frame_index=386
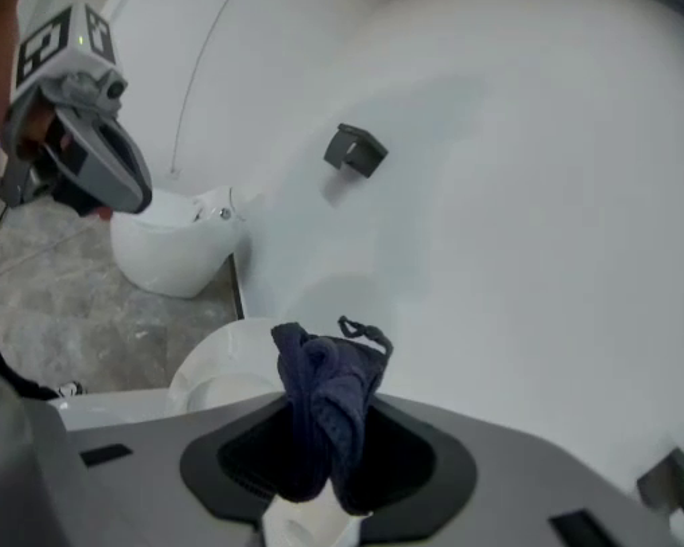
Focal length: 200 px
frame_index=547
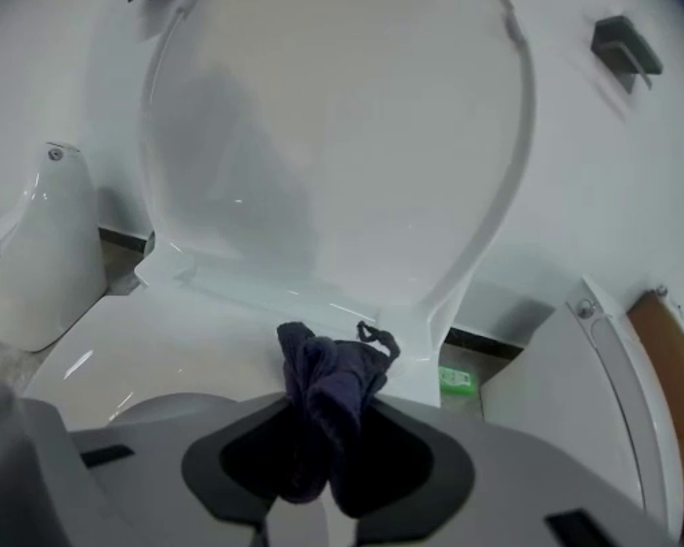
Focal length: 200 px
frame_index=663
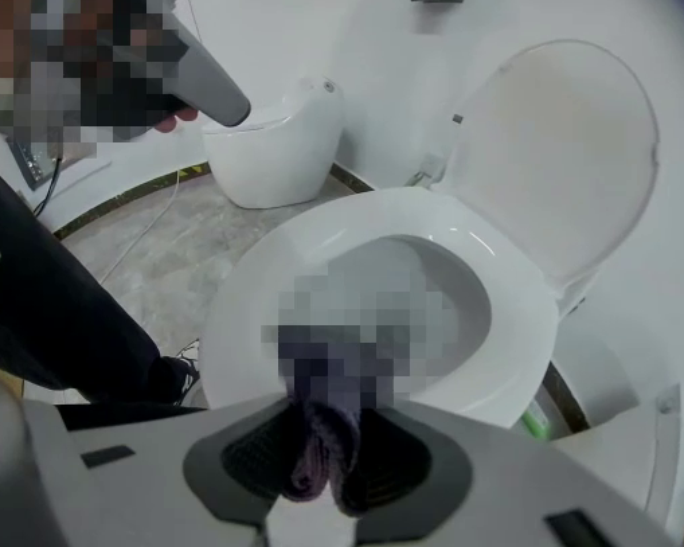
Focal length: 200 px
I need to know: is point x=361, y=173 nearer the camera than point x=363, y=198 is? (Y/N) N
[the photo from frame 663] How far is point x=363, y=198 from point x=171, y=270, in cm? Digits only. 85.3
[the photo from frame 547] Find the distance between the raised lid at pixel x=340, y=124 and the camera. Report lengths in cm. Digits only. 14.0
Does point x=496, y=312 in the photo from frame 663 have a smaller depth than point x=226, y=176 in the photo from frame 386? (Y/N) Y
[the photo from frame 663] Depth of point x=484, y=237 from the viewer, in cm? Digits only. 30.6
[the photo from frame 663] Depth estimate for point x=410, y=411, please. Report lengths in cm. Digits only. 7.4
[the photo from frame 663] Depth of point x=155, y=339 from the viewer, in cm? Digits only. 51.0
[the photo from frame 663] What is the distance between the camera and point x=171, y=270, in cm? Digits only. 70.5
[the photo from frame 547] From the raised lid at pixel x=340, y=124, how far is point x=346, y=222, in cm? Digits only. 7.8
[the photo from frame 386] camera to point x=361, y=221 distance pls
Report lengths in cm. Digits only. 60.3
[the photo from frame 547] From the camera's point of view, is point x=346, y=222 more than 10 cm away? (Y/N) Y
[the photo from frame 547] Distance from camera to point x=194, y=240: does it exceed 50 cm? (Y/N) N
